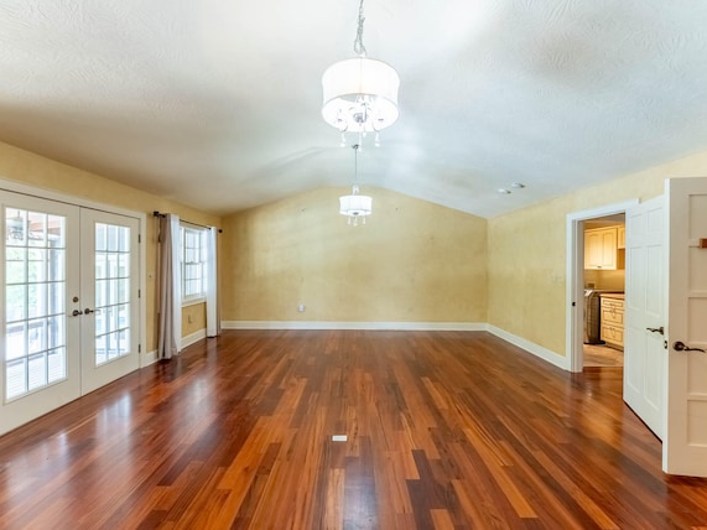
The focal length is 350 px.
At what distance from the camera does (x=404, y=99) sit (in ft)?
9.67

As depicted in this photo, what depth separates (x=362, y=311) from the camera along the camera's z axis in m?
7.69

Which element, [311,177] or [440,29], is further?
[311,177]

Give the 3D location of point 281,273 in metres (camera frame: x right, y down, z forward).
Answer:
(-1.58, 0.18, 7.75)

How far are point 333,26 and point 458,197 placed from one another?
495cm

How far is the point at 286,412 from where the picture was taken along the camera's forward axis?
3.37 meters

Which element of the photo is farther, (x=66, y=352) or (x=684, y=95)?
(x=66, y=352)

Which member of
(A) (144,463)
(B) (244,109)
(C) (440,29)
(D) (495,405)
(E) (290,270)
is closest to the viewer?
(C) (440,29)

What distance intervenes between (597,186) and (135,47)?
4.75 m

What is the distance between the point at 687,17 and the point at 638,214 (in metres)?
2.16

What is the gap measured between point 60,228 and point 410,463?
3.97 m

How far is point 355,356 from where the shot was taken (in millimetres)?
5511

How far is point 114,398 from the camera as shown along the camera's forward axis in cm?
378

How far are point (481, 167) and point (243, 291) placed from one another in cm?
556

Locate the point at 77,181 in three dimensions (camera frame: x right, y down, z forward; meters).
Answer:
(-2.97, -0.90, 3.78)

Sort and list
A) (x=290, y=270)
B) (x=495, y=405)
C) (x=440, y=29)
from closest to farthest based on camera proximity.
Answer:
(x=440, y=29) < (x=495, y=405) < (x=290, y=270)

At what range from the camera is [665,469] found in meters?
2.39

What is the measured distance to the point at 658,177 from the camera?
3.28 metres

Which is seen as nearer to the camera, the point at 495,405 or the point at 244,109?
the point at 244,109

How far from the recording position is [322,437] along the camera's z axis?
9.47 feet

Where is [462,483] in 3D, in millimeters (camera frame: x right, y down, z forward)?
(711, 1424, 2273)

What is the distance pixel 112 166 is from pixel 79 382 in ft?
7.76

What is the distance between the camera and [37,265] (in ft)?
10.9
